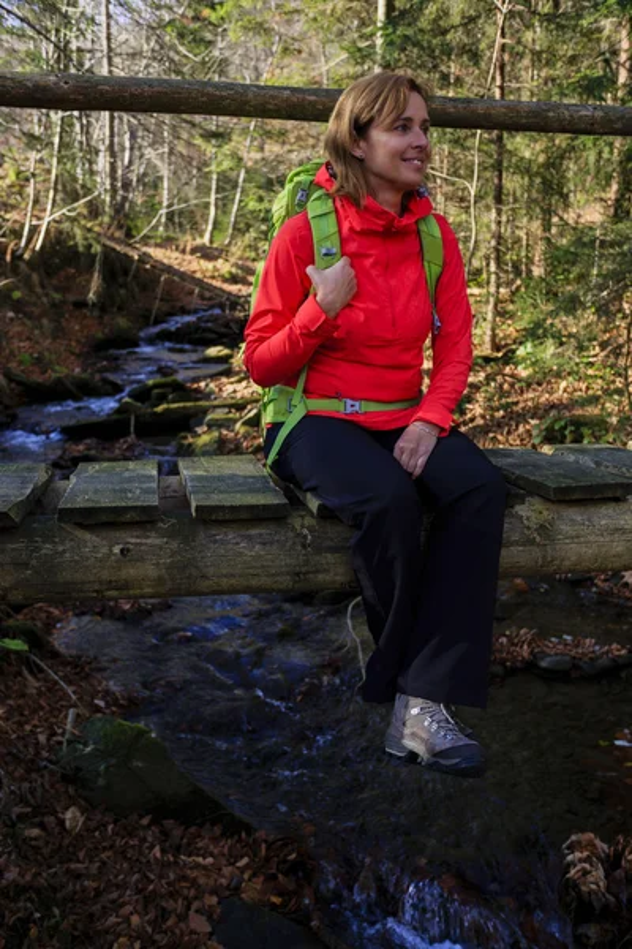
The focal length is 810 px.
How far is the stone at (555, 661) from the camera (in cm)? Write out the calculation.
Edge pixels: (532, 662), (573, 664)
Actual span: about 30.8 cm
Apparent span = sqrt((573 - 532)^2 + (664 - 662)^2) = 41 px
Distance from the camera = focal length * actual span / apparent span = 810 * 30.8 / 41 = 608.5 cm
